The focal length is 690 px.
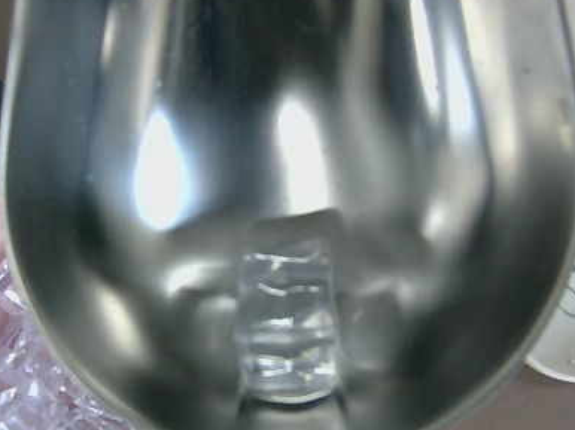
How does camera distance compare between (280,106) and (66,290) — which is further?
(280,106)

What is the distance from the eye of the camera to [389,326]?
0.442 feet

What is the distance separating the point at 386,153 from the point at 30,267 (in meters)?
0.074

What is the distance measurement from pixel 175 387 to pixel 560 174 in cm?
8.3

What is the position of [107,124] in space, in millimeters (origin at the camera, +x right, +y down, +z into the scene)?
(-34, -17, 130)

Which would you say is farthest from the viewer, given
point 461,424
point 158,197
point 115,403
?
point 461,424

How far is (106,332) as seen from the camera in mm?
122

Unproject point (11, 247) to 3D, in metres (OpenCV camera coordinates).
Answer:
(-0.047, 0.006, 0.114)

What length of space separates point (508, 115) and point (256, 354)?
0.229ft

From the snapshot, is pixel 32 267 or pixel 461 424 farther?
pixel 461 424

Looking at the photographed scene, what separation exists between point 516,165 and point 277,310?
0.055 meters

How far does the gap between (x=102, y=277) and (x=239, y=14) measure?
60 mm

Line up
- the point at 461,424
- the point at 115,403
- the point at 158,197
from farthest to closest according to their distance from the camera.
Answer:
the point at 461,424 > the point at 158,197 > the point at 115,403

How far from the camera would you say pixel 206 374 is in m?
0.124

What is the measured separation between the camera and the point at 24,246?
116mm

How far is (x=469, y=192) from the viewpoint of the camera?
0.143 metres

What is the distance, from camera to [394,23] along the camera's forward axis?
146 millimetres

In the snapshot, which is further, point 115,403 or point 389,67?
point 389,67

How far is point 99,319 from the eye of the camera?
0.122 m

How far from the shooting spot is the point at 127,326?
12.5 centimetres

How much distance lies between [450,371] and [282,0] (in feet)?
0.262

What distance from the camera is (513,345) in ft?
0.410

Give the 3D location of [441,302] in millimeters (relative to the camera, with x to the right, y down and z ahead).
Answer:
(30, 17, 136)
